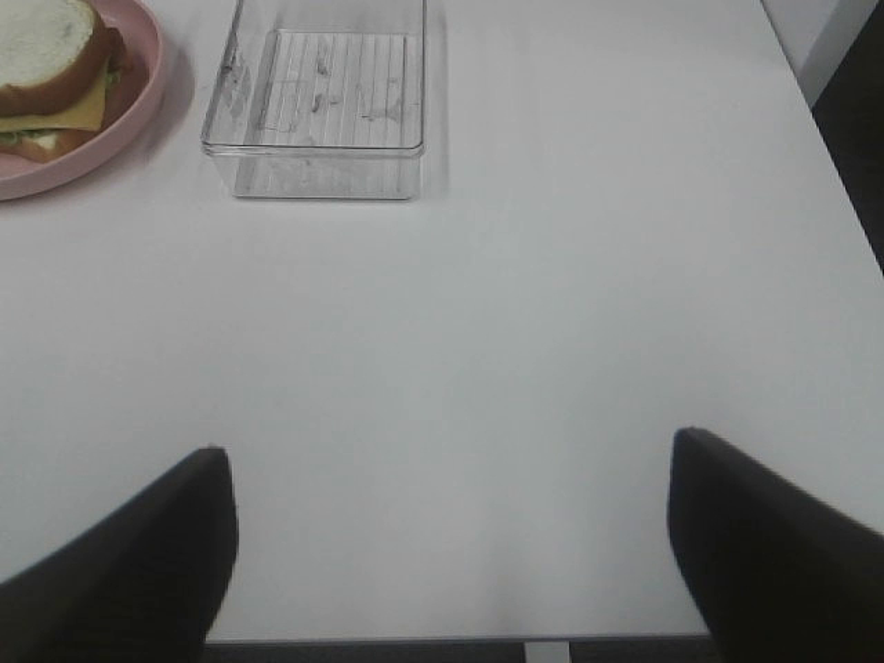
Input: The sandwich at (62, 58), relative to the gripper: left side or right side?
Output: left
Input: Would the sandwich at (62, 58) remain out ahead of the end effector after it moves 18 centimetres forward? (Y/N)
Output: Y
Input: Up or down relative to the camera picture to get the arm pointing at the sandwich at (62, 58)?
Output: up
